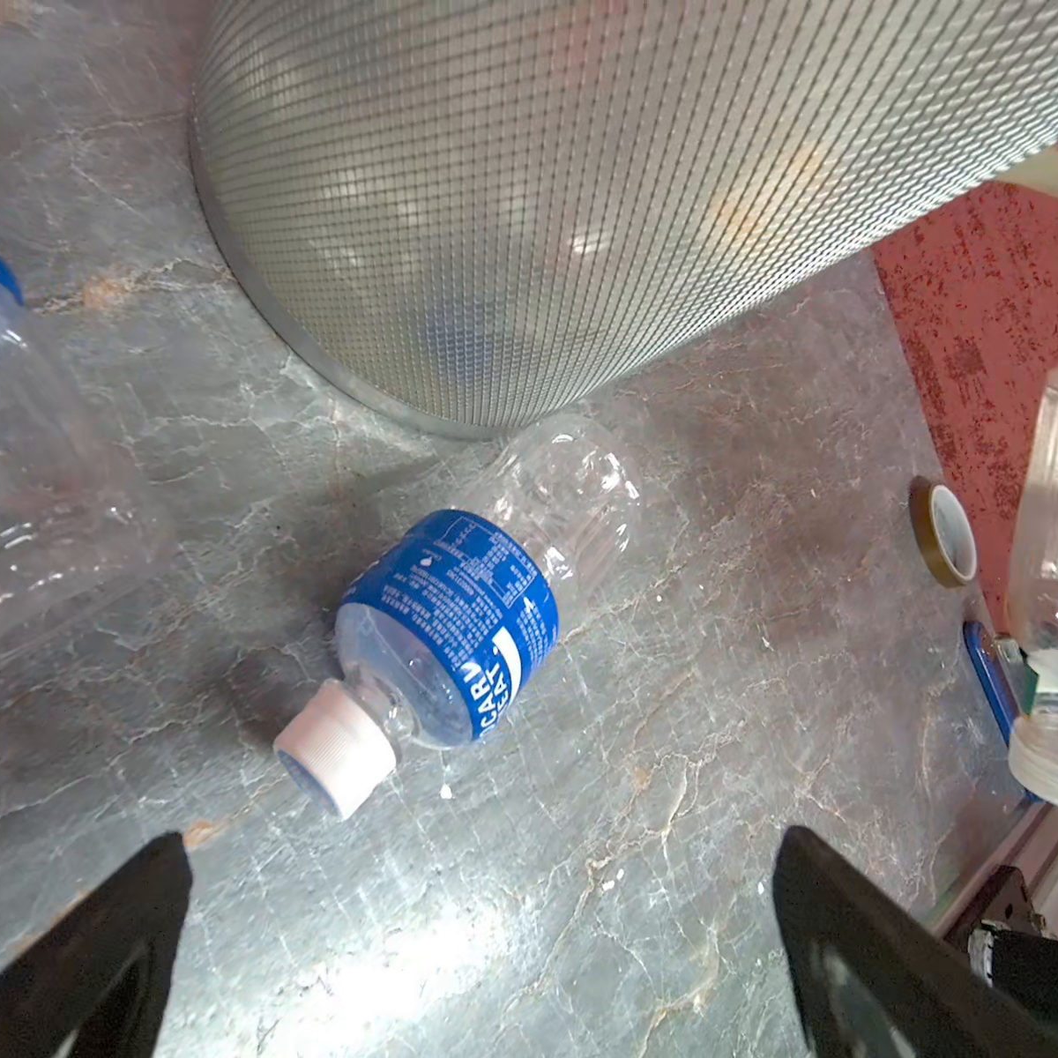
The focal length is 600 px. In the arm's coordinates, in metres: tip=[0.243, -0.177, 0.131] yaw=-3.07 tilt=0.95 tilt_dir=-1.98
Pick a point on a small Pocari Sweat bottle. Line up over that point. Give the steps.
Small Pocari Sweat bottle: at (455, 614)
Going straight down, the gripper lands at: (267, 810)
Offset right in the image: about 0.032 m
Offset up in the image: about 0.052 m
Image right, in the arm's axes = (cos(yaw), sin(yaw)) = (cos(-3.07), sin(-3.07)) = (-0.997, -0.072)
Image up, in the arm's axes = (-sin(yaw), cos(yaw)) = (0.072, -0.997)
Move = offset right * image right + offset up * image up = 0.032 * (-0.997, -0.072) + 0.052 * (0.072, -0.997) = (-0.028, -0.054) m
Goal = tip + move = (0.243, -0.177) + (-0.028, -0.054) = (0.215, -0.231) m
Distance to move = sqrt((-0.028)^2 + (-0.054)^2) = 0.061 m
Lined up before moving (within 0.02 m)? 0.061 >= 0.02, so no
